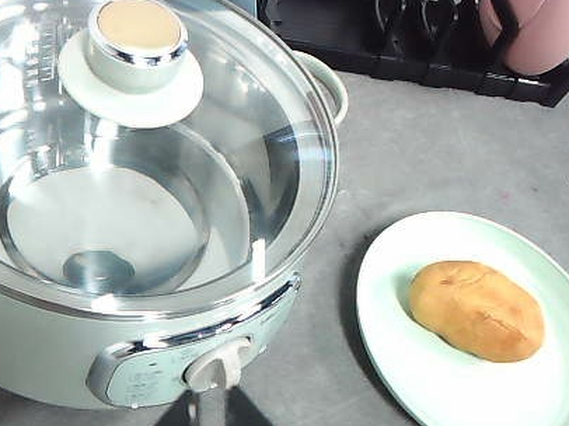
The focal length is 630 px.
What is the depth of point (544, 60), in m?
0.608
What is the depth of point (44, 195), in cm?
41.2
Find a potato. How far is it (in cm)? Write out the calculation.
Location: (463, 301)
Opposite edges: (454, 346), (502, 273)
Apparent size = √((502 − 454)² + (346 − 273)²) = 87 px
Real size ≈ 6.2 cm
Depth = focal length × real size / apparent size = 630 × 6.2 / 87 = 44.9 cm
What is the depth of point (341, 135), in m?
0.577
